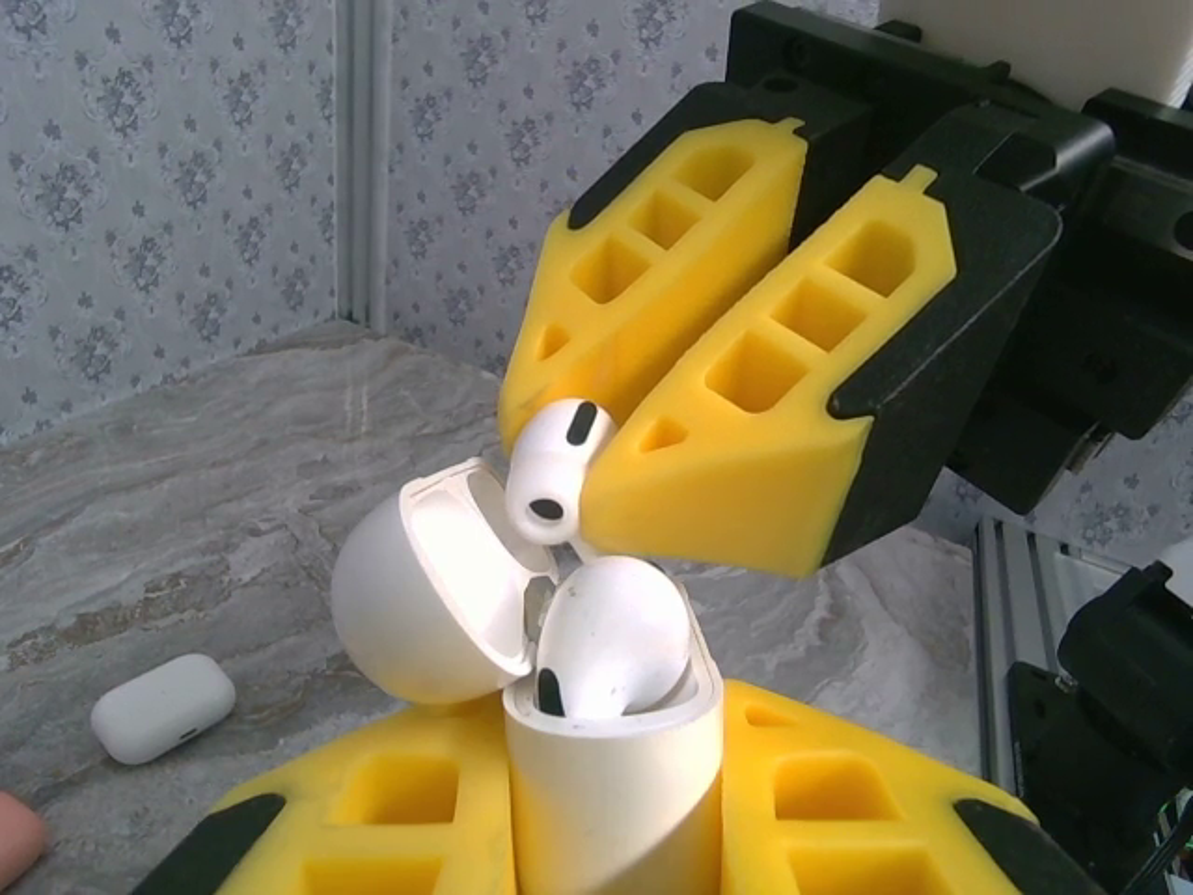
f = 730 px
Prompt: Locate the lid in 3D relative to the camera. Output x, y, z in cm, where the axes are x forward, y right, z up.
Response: (6.9, -1.5, -1.2)

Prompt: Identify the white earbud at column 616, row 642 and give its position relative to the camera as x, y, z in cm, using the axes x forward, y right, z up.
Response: (6.8, 0.2, -1.8)

